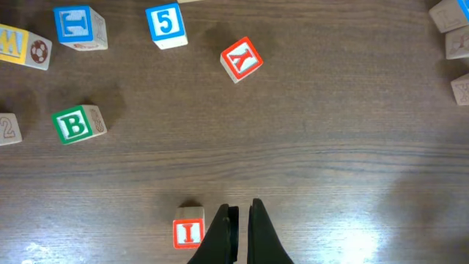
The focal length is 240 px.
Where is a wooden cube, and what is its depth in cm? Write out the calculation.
Pixel: (189, 218)
Edges: (189, 207), (189, 248)
Apparent span = 248 - 207 = 41 px
Real span ≈ 4.0 cm
Distance = focal length · real span / apparent span = 240 · 4.0 / 41 = 23.4 cm
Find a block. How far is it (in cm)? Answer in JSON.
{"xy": [80, 24], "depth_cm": 20.9}
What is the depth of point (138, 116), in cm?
25.0
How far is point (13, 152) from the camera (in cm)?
24.4
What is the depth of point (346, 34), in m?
0.26
